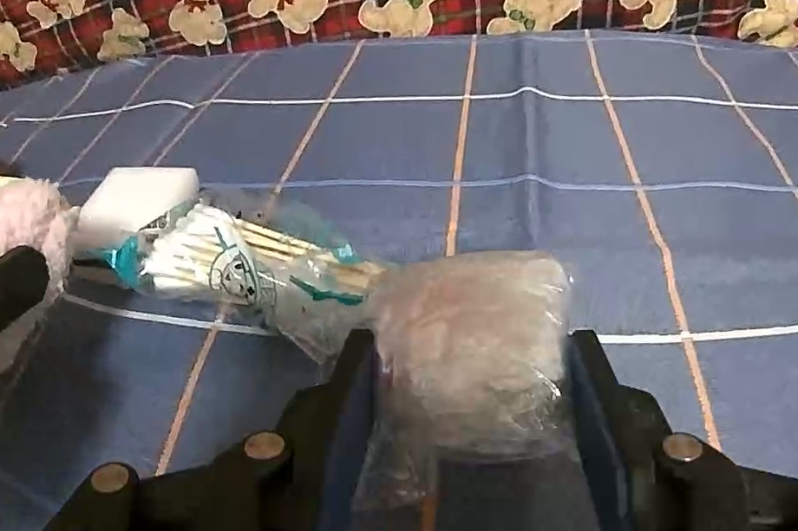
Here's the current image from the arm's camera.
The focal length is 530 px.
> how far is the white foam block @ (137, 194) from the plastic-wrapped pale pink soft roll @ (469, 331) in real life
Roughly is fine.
About 7 inches.
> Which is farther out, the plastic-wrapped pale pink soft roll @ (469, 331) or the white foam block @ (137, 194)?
The white foam block.
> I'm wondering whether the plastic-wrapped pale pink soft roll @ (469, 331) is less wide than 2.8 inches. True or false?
True.
